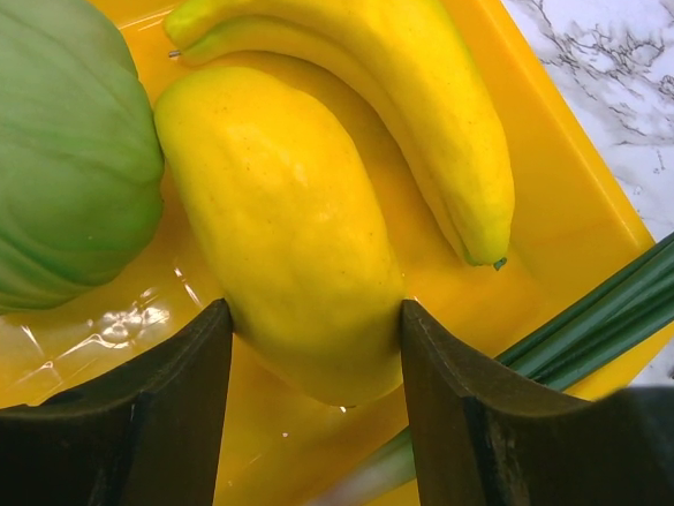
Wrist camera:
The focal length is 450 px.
Operator: camera to the spot at pixel (547, 152) distance pls
(in mm)
Robot: approx. 183 millimeters
Operator: Give the depth of the spot at pixel (46, 238) relative to the camera. (in mm)
Robot: approx. 108 millimeters
Operator: How much further away from here is the spot at pixel (165, 32) than the plump yellow oval toy fruit at pixel (290, 228)? (in mm)
If it isn't there, say "None".
Robot: approx. 59 millimeters
